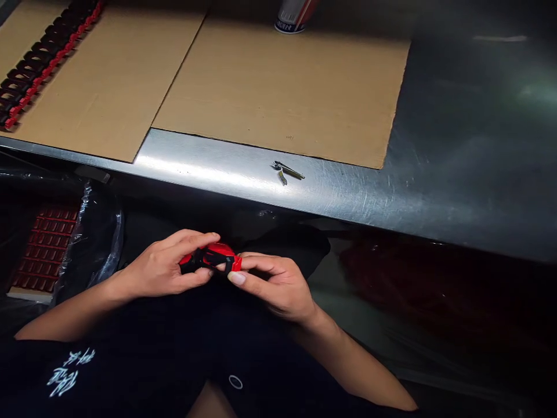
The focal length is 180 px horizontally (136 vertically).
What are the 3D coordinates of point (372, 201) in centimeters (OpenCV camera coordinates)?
(13.6, -1.7, 40.1)

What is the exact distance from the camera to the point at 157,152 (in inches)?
10.58

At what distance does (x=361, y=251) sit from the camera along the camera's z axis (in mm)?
1266

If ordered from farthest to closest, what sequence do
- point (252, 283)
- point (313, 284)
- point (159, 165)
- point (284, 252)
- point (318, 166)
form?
point (313, 284), point (284, 252), point (318, 166), point (159, 165), point (252, 283)

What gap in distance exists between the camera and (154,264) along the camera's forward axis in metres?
0.176

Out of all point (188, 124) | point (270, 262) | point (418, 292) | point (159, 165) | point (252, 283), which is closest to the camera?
point (252, 283)

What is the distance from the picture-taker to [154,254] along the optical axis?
18.1 cm

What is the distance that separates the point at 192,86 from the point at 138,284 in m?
0.451

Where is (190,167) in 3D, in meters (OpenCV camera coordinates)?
(-0.140, -0.096, 0.289)

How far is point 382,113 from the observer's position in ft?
1.432

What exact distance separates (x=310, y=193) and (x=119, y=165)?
336 mm

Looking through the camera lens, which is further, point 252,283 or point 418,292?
point 418,292

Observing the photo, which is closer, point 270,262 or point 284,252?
point 270,262

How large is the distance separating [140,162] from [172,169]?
62 millimetres

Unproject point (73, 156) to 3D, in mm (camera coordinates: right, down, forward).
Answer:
(-339, -126, 205)

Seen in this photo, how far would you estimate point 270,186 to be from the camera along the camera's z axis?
0.338m

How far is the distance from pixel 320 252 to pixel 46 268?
0.909m

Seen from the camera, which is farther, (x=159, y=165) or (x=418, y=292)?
(x=418, y=292)

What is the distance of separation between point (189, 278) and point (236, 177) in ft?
0.723

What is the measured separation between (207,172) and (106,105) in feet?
0.853

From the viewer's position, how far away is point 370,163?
409 millimetres

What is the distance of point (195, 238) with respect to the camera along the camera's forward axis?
205 millimetres

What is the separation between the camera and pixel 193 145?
0.965ft
